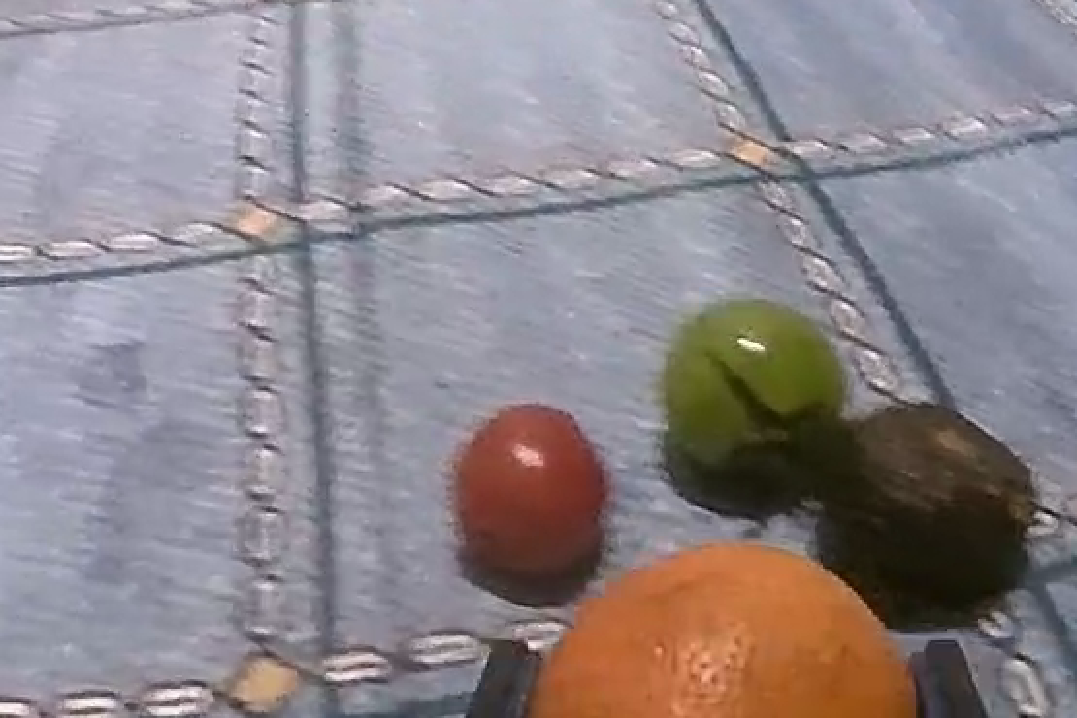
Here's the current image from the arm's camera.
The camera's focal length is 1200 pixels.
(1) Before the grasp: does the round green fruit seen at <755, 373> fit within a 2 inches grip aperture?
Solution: yes
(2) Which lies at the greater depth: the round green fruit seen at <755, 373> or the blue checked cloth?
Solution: the blue checked cloth
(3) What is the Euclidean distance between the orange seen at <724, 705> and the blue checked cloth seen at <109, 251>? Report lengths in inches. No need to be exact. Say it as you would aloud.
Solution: nine inches
